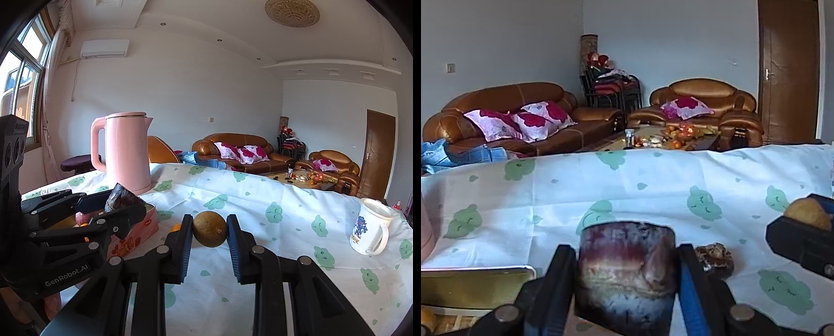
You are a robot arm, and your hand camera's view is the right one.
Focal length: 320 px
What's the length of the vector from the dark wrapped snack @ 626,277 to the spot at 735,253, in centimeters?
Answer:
24.8 cm
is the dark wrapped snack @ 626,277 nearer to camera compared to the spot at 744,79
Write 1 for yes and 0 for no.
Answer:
1
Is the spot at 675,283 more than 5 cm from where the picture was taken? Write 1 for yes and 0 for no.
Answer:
1
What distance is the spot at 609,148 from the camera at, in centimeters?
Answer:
211.2 cm
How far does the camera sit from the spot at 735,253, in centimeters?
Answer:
31.0 cm
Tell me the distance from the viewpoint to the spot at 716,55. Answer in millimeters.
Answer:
4047 mm
